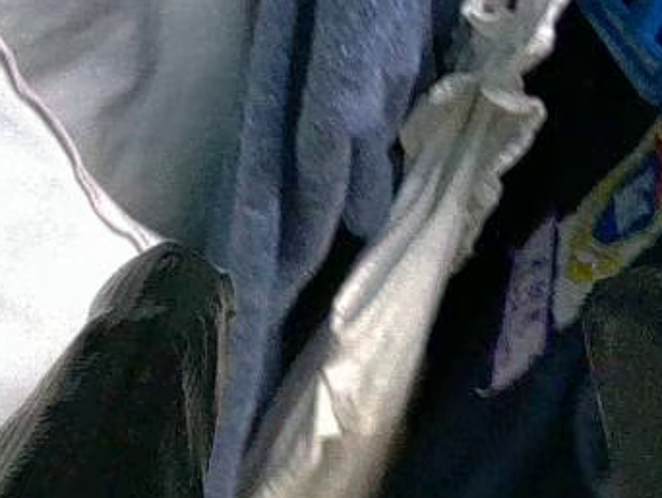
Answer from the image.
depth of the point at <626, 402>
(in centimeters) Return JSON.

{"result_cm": 9.3}

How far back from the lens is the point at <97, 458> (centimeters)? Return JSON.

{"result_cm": 6.3}

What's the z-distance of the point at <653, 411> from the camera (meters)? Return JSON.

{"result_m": 0.085}

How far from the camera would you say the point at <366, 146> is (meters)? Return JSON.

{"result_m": 0.204}

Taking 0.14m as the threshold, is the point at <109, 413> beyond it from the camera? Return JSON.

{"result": false}

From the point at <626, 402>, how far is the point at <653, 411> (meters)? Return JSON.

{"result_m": 0.008}

